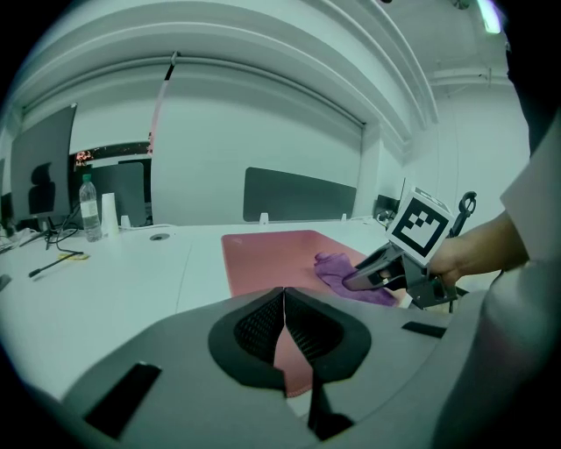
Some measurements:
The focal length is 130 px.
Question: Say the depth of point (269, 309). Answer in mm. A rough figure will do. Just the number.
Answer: 82

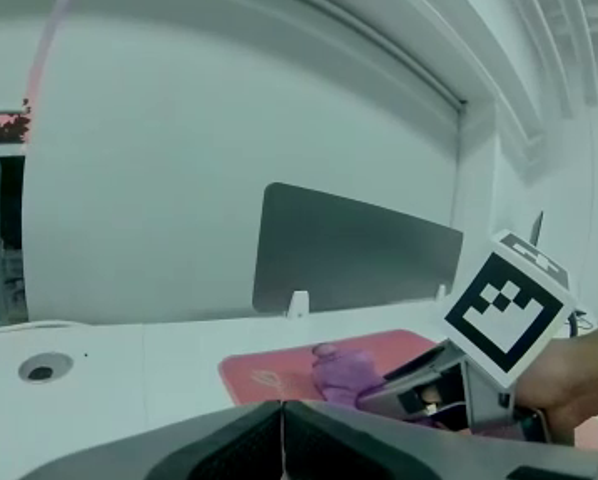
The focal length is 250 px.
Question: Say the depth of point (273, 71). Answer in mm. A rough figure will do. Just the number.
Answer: 691

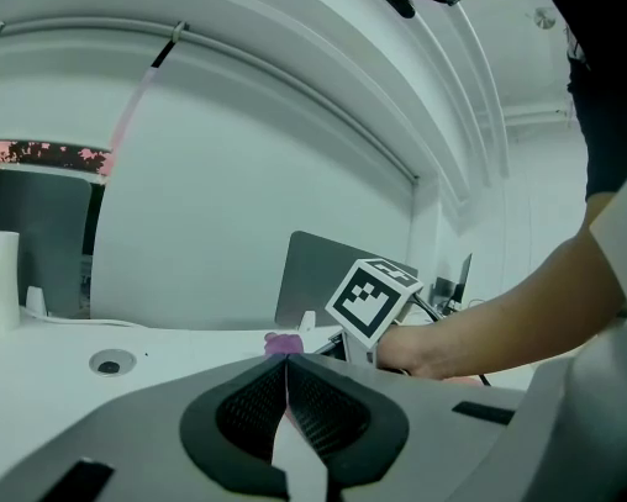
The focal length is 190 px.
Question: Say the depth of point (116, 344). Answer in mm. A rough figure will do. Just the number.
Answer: 167

